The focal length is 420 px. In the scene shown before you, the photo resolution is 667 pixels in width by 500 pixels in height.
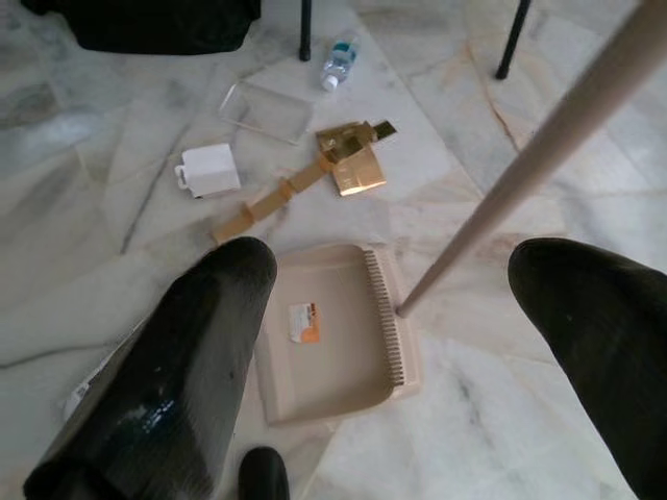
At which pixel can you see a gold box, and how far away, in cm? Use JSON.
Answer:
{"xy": [354, 156], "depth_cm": 75.9}

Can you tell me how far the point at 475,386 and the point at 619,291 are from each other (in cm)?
64.8

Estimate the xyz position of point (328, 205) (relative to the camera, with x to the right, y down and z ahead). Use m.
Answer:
(-0.015, -0.070, 0.741)

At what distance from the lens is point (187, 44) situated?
81.1 centimetres

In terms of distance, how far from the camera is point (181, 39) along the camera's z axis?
801mm

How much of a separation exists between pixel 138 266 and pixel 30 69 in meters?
0.485

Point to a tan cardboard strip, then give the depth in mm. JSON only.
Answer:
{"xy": [266, 203], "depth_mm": 729}

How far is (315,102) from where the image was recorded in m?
0.819

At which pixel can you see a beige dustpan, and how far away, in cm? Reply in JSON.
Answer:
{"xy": [334, 344], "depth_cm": 64.6}

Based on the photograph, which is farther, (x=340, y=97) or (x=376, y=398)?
(x=340, y=97)

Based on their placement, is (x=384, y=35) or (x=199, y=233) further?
(x=384, y=35)

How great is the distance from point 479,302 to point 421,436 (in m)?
0.235

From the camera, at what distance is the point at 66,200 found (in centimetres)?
73.9

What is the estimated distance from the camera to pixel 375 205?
74.8cm

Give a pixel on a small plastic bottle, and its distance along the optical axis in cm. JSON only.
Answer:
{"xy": [338, 64], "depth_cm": 82.3}

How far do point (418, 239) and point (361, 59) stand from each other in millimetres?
403

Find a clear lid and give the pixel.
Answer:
[266, 110]

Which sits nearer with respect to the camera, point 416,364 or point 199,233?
point 416,364

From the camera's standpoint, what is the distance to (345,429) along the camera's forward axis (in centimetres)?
62.2

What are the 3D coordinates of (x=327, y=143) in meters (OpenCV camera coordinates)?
(-0.017, -0.188, 0.771)

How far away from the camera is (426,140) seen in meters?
0.810

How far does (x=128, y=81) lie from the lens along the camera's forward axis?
0.821m
